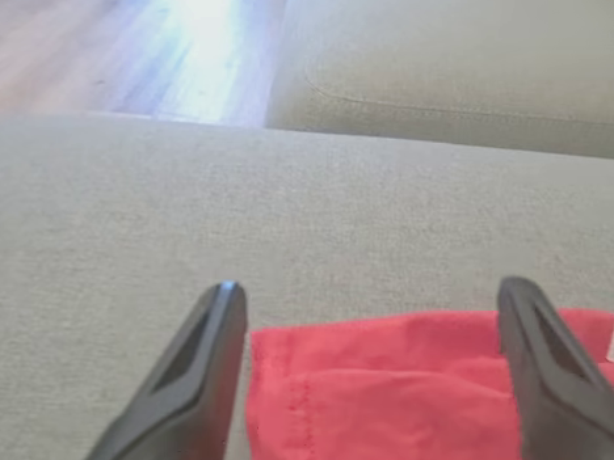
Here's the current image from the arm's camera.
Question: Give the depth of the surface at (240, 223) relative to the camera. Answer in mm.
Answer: 345 millimetres.

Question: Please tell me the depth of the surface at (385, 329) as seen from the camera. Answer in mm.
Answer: 249 millimetres.

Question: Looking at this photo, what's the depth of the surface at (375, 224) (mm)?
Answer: 348 millimetres.

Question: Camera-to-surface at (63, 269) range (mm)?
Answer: 309 millimetres.

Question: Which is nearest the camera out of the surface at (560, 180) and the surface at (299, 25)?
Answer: The surface at (560, 180).

